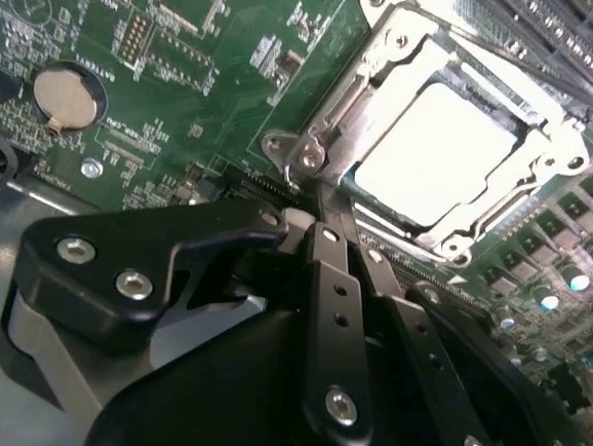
Estimate depth: the cpu at (437, 152). Measure in centimeters. 14.0 cm
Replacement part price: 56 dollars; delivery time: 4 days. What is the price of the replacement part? 56 dollars
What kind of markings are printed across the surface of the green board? It has small white printed lines, outlines and lettering.
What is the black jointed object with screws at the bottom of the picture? A robot gripper
Guess how far the coin battery at (67, 97) is from the lens. Measure in centimeters. 13.3 cm
Say the depth of the surface at (399, 156). Measure in centimeters. 14.1 cm
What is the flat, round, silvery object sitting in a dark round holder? A coin cell battery
Work out how far the cpu at (437, 152) is from the coin battery at (67, 97). Measure in centimeters. 12.5 cm
